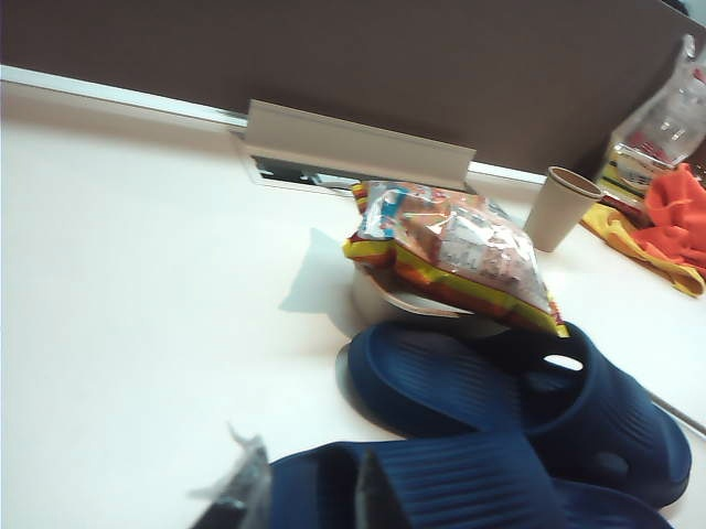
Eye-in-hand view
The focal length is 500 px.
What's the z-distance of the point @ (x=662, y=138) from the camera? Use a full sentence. From where the picture was taken, the point @ (x=662, y=138) is about 34.6 in away.
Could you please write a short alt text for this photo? A shiny snack packet rests on a bowl beside dark blue slippers on a white table.
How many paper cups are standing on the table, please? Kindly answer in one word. One
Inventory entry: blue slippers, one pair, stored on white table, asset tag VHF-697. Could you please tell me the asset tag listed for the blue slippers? The asset tag listed for the blue slippers is VHF-697.
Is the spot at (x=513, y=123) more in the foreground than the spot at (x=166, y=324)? no
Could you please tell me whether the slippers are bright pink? No, the slippers are dark blue.
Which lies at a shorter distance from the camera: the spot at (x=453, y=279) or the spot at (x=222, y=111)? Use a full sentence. Between the spot at (x=453, y=279) and the spot at (x=222, y=111), the one more in the foreground is the spot at (x=453, y=279).
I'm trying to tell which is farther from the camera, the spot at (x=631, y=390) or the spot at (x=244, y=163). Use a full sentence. Ranking the spot at (x=631, y=390) and the spot at (x=244, y=163) by depth, the farther comes out as the spot at (x=244, y=163).
